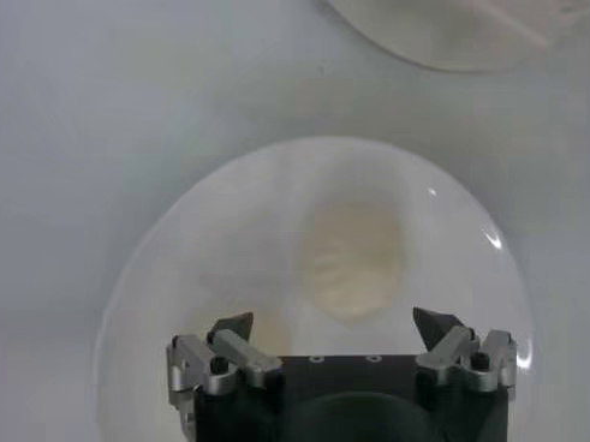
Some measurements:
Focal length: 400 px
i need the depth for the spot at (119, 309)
23.9 cm.

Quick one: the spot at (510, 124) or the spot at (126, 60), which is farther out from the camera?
The spot at (510, 124).

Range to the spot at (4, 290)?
24.6 cm.

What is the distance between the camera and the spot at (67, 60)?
26.0 cm.

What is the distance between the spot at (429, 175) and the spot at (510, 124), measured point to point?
11.4 cm.

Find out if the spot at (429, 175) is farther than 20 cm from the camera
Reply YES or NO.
YES.

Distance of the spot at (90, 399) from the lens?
25.3 cm.

